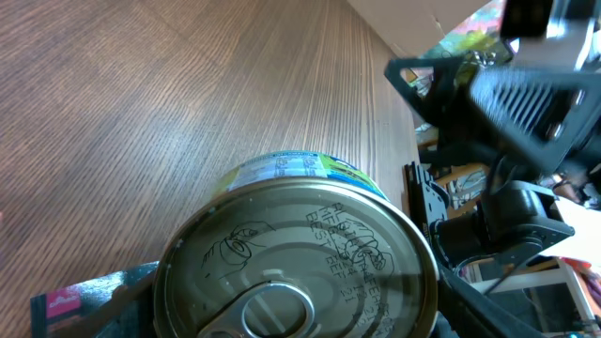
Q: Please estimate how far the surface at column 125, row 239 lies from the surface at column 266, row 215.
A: 16.8 centimeters
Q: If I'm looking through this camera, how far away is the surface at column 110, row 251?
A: 18.8 centimeters
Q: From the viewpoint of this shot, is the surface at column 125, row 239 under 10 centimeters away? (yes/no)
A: no
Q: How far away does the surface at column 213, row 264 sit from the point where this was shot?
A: 7.4 centimeters
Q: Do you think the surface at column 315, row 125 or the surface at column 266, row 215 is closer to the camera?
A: the surface at column 266, row 215
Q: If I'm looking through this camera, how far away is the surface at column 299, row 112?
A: 38.6 centimeters
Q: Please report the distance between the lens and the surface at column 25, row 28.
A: 20.9 centimeters
